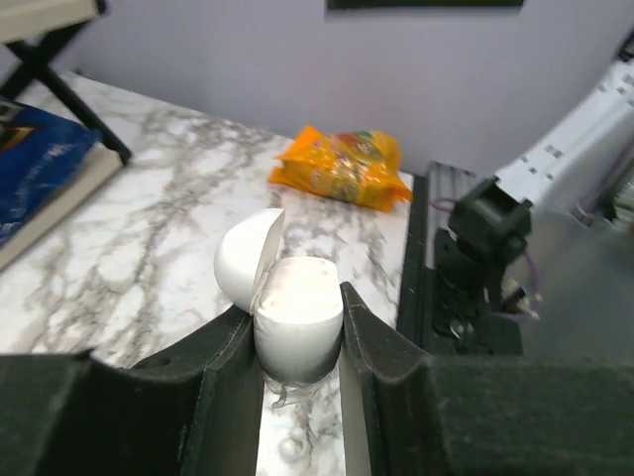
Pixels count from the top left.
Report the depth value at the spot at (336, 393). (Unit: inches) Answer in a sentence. In this image, the depth of the spot at (336, 393) is roughly 15.4 inches.
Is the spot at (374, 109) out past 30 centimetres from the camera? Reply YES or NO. YES
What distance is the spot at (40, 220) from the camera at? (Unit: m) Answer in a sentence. From the lens, the spot at (40, 220) is about 0.446 metres away.
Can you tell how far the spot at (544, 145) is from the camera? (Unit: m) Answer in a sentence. The camera sees the spot at (544, 145) at a depth of 0.427 metres.
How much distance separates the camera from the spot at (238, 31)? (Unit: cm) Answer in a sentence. Along the camera's viewing axis, the spot at (238, 31) is 67.9 centimetres out.
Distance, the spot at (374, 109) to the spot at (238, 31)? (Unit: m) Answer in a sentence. The straight-line distance between the spot at (374, 109) and the spot at (238, 31) is 0.279 metres.
